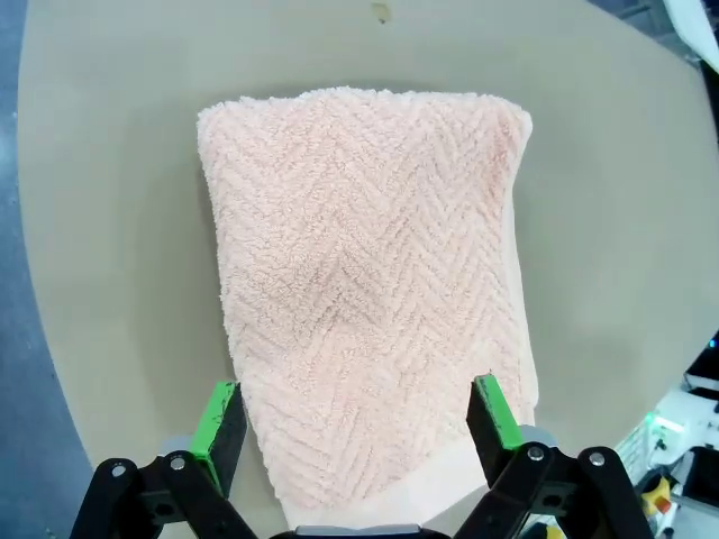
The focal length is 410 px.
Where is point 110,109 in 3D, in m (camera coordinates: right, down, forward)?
(-0.145, -0.098, 0.194)

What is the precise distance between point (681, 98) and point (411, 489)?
81.1cm

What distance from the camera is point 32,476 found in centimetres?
84.6

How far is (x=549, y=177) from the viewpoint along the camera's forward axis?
348mm

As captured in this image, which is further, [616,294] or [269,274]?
[616,294]

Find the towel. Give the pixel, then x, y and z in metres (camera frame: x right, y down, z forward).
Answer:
(365,292), at (0.004, 0.008, 0.207)

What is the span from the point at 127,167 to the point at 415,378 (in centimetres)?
20.3

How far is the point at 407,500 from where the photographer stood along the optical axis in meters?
0.220

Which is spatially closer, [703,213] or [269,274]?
[269,274]

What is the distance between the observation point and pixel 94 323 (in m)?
0.197

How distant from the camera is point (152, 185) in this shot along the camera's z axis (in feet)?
0.685

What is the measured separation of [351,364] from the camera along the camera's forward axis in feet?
0.679

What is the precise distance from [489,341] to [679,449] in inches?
35.38

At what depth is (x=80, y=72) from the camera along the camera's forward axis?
0.598 ft

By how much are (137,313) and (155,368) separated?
34mm

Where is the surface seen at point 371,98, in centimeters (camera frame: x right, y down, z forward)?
(0.6, -9.2, 19.7)

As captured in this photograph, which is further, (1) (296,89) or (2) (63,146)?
(1) (296,89)

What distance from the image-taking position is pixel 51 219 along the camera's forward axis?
18.3cm
